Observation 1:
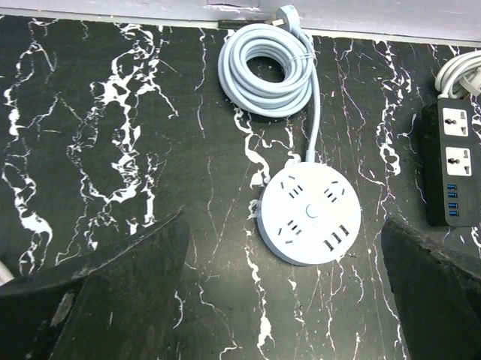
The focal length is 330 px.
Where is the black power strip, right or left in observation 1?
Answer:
right
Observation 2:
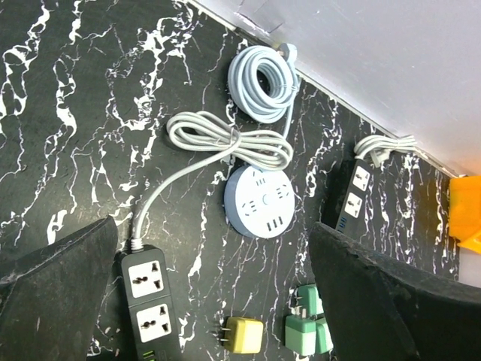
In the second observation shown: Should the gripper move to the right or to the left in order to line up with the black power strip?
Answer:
left
